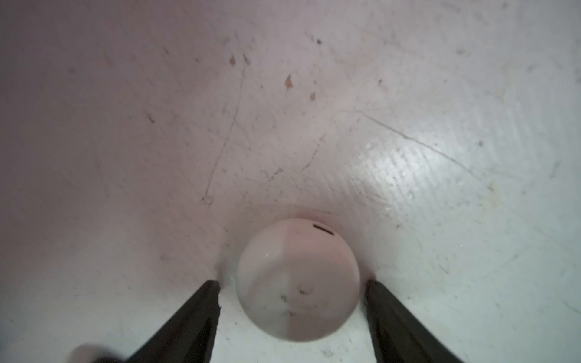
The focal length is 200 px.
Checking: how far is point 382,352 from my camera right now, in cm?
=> approximately 8.1 cm
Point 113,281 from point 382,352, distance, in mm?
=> approximately 130 mm
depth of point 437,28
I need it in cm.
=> approximately 6.3 cm
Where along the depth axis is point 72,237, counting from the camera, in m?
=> approximately 0.096 m
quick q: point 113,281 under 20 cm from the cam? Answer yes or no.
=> yes
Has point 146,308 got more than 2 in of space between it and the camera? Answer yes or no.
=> yes
